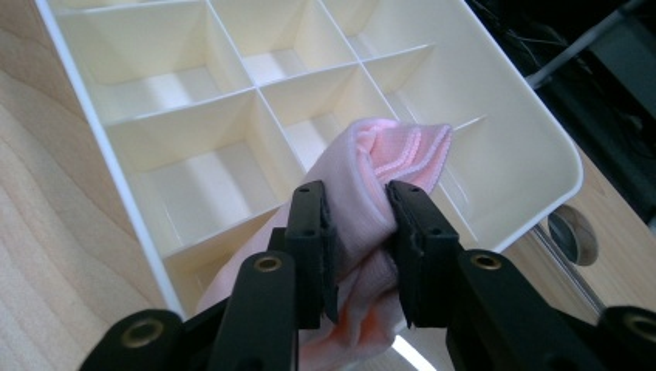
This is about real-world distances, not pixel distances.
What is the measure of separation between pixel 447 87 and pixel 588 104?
5.444ft

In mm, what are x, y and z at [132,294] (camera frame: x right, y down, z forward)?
(-89, 50, 153)

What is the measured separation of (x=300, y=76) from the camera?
16.9cm

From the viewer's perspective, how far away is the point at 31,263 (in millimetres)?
145

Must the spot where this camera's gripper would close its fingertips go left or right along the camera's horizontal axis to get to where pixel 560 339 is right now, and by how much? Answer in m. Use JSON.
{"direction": "right", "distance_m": 0.025}

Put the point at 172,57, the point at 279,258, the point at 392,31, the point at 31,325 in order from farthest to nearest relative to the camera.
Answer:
1. the point at 392,31
2. the point at 172,57
3. the point at 31,325
4. the point at 279,258

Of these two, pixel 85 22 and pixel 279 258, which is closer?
pixel 279 258

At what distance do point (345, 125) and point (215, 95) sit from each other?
82 mm

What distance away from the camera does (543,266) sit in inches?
9.25

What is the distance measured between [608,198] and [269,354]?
1.145 feet

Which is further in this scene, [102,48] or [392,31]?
[392,31]

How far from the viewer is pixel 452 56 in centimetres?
20.6

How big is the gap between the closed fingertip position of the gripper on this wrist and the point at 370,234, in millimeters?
25

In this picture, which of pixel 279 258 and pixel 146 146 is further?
pixel 146 146

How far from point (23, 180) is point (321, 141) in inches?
5.99

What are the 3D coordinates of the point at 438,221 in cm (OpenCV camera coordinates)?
(2.6, 0.8, 7.8)

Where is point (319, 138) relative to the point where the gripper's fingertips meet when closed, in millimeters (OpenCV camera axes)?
(-14, -36, 102)

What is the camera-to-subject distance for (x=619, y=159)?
1.367 meters

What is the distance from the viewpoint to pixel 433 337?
18.9cm

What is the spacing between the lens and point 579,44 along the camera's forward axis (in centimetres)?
118.9

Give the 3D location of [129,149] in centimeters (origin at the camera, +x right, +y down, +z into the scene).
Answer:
(-8.8, -1.6, 14.9)

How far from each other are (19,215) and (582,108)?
1807 mm

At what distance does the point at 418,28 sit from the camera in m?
0.218

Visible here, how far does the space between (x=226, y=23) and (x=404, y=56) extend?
10.6cm

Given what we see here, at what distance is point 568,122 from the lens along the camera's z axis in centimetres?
136.2

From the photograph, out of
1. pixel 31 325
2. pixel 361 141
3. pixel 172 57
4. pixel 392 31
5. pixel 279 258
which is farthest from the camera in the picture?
pixel 392 31

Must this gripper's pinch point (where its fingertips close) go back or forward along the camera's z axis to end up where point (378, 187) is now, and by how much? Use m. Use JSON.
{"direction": "back", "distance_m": 0.018}
